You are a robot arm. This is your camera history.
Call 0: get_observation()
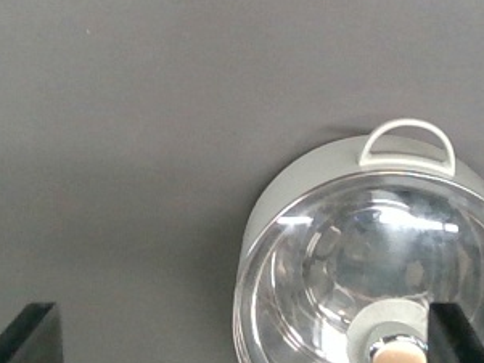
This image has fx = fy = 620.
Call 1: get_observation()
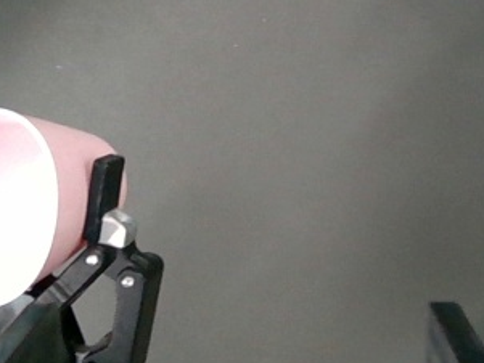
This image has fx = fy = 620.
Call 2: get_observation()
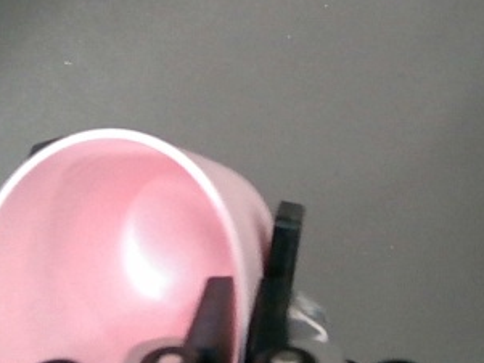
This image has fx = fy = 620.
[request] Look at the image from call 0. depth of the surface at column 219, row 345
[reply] ~64.8 centimeters
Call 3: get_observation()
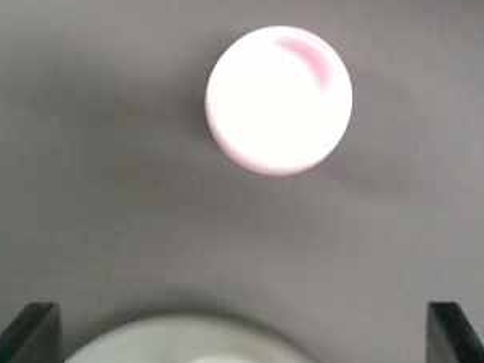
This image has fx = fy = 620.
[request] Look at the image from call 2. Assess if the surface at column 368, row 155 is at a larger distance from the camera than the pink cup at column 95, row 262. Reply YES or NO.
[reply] YES
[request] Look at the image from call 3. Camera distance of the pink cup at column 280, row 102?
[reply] ~40.1 centimeters
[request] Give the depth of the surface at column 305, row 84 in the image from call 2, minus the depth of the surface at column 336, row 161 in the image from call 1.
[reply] -12.4 centimeters
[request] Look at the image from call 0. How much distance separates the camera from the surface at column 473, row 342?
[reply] ~13.0 centimeters
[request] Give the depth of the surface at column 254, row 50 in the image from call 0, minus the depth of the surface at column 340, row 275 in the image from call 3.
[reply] 12.4 centimeters
